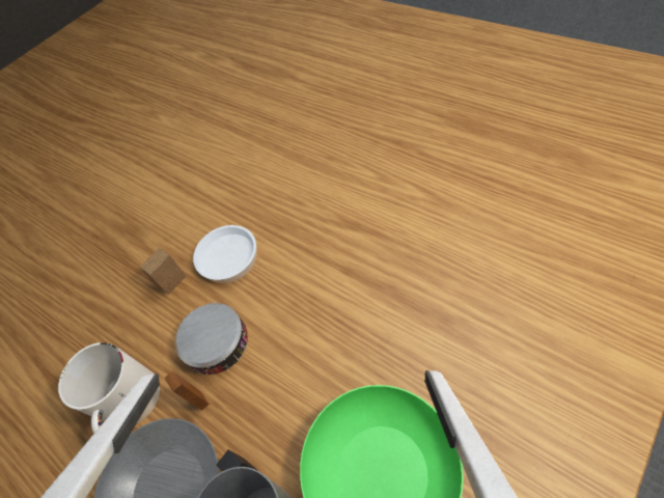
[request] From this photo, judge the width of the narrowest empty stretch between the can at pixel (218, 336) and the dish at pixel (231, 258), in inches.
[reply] 1.7 inches
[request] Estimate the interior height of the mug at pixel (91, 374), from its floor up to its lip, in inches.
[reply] 3.2 inches
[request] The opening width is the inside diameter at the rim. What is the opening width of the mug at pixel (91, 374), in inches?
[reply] 2.7 inches
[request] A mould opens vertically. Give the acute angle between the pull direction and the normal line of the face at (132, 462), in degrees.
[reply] 45 degrees
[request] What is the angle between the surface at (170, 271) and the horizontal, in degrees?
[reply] 90 degrees
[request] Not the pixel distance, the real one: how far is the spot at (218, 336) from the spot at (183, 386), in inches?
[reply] 3.2 inches
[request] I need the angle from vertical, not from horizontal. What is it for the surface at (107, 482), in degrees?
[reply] 38 degrees
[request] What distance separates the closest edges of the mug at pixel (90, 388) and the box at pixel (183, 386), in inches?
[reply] 1.8 inches
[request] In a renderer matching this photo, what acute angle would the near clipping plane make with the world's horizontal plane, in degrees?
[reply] 35 degrees
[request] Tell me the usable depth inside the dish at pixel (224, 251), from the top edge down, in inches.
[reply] 0.5 inches
